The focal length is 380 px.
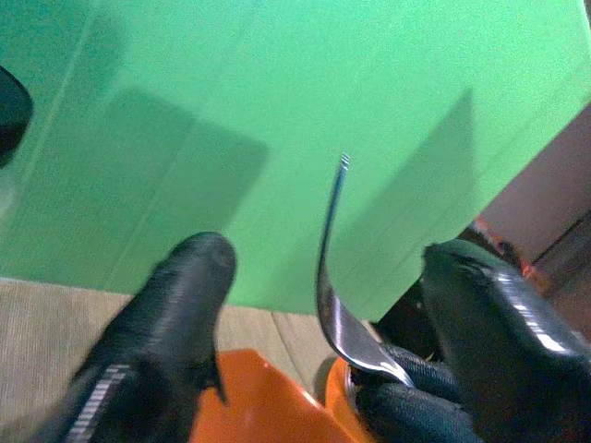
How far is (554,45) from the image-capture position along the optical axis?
0.39 meters

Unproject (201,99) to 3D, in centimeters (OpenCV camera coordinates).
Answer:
(-6.3, -8.3, 24.9)

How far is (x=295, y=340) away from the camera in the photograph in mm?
452

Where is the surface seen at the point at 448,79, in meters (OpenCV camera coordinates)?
(0.140, -0.134, 0.346)

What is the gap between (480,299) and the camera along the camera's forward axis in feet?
0.24

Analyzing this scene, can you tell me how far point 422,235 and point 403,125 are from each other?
20.6cm

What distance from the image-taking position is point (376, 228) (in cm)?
45.1

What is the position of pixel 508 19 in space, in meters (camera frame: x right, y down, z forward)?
(0.190, -0.184, 0.334)

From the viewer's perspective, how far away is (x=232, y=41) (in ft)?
0.77

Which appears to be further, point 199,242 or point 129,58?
point 129,58

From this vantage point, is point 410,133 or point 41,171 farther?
point 410,133

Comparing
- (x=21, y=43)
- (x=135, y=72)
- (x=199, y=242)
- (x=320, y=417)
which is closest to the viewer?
(x=199, y=242)

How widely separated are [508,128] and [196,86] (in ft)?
1.23

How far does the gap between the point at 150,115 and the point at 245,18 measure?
0.279ft

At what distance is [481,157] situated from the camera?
45.5cm

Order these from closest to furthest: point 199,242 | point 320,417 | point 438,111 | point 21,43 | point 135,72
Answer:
point 199,242, point 21,43, point 135,72, point 320,417, point 438,111

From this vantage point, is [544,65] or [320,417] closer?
[320,417]

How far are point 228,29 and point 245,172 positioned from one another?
10.8 cm

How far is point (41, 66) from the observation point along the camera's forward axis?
19.8 centimetres

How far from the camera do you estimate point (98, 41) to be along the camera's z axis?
7.99 inches

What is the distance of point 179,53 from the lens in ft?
0.74

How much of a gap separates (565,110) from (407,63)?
0.975 feet

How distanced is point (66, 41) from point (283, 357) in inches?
13.46
